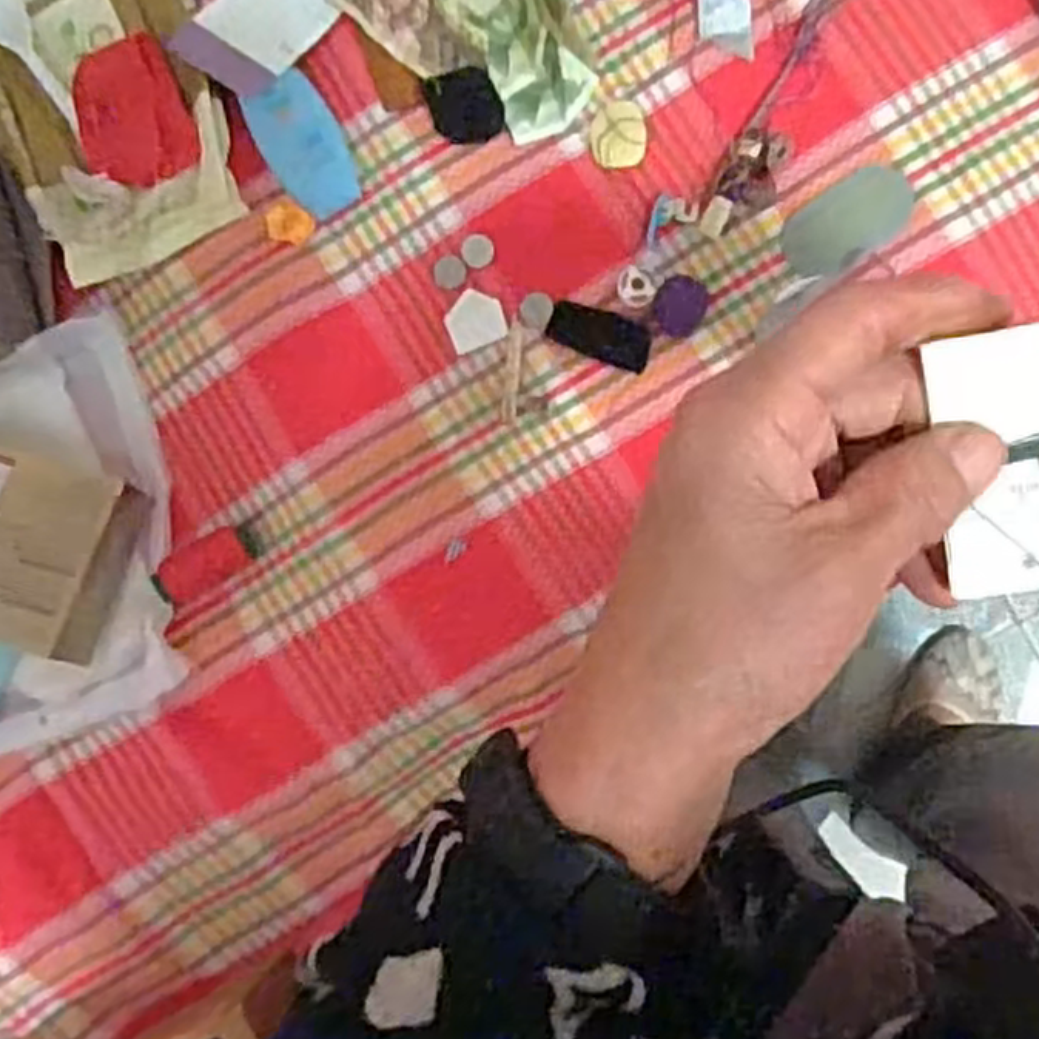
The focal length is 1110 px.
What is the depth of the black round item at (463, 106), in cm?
60.7
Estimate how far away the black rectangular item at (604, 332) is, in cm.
60.4
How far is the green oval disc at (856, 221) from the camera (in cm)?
59.8
